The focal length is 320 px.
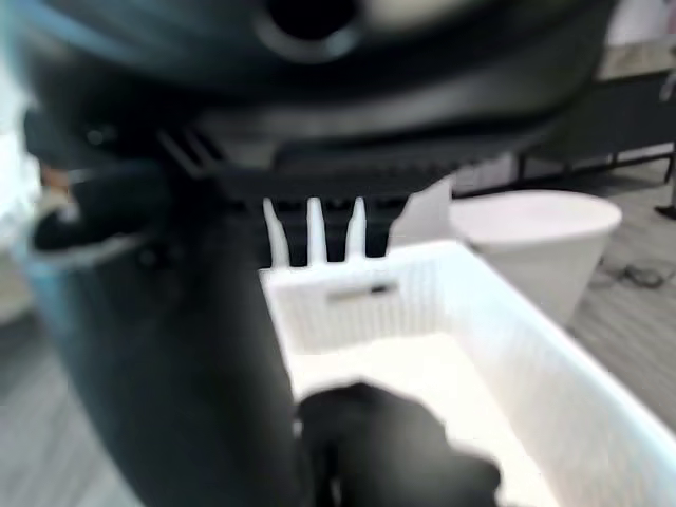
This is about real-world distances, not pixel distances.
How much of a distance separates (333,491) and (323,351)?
261mm

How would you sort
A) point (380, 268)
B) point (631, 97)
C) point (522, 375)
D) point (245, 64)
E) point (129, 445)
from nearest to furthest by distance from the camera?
point (245, 64) < point (129, 445) < point (522, 375) < point (380, 268) < point (631, 97)

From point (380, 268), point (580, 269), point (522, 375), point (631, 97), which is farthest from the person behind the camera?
point (631, 97)

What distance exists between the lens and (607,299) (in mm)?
963

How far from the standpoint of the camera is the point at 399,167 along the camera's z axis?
65 millimetres

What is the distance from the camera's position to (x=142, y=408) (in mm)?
63

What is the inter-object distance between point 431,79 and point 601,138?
1.848m

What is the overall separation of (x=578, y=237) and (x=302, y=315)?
64.4 centimetres

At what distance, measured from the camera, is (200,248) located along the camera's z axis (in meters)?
0.061

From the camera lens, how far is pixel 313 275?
385 mm

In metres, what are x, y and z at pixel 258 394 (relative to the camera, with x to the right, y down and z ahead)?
(-0.018, 0.030, 0.074)

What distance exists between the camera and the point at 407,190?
82mm

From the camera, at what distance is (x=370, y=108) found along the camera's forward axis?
5.0 cm

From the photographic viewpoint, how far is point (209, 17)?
40 millimetres

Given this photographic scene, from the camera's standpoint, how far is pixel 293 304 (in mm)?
393

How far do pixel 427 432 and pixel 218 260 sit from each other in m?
0.161

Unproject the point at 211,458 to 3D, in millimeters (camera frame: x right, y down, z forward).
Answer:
(-28, 43, 70)

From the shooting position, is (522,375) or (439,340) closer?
(522,375)

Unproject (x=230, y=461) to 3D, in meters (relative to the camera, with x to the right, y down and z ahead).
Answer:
(-0.024, 0.045, 0.073)

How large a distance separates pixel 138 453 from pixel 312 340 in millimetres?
345

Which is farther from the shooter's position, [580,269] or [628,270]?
[628,270]

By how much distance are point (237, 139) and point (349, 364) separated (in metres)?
0.366

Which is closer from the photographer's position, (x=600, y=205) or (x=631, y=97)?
(x=600, y=205)
